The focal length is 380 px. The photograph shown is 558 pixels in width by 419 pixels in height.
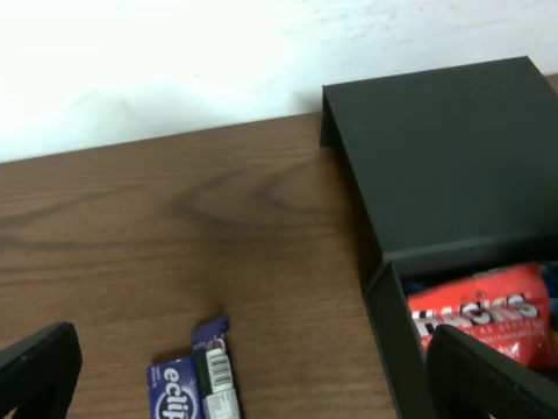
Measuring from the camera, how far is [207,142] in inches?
16.88

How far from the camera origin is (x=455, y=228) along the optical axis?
0.939 feet

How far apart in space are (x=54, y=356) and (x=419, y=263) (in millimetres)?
256

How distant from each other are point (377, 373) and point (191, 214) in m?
0.223

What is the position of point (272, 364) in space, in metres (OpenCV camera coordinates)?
(-0.006, 0.128, 0.312)

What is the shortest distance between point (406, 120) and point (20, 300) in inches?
15.36

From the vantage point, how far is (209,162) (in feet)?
1.360

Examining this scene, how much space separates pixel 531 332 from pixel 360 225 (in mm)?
157

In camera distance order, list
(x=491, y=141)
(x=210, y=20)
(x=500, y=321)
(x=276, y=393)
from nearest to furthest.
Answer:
(x=500, y=321)
(x=276, y=393)
(x=491, y=141)
(x=210, y=20)

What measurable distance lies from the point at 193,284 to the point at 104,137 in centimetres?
23.2

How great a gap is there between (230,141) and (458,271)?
0.264 metres

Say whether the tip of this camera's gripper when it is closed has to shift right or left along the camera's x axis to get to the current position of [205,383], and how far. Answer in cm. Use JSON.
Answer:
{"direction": "left", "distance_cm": 4.8}

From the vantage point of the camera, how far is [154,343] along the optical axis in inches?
12.51

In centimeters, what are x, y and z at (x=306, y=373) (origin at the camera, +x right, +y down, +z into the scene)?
(2.2, 13.3, 31.0)

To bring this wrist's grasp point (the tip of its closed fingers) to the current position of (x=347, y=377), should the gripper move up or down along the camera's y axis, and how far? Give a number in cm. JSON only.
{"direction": "down", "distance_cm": 10.2}

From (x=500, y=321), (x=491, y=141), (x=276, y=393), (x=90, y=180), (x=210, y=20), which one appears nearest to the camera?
(x=500, y=321)

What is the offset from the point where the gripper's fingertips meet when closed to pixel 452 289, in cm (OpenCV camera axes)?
(13.6, 2.5, 19.3)

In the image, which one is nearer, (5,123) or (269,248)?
(269,248)

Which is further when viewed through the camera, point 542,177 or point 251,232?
point 251,232

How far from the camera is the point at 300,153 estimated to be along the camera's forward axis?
422 millimetres

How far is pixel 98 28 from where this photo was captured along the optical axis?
1.148 ft

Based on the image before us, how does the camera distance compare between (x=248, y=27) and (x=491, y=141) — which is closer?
(x=491, y=141)

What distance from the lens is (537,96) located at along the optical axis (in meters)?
0.355

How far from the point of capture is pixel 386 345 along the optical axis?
306mm

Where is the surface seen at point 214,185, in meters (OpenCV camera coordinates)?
(-0.070, -0.025, 0.399)

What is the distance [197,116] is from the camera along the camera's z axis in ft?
1.485

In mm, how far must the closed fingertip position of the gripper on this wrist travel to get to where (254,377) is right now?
236
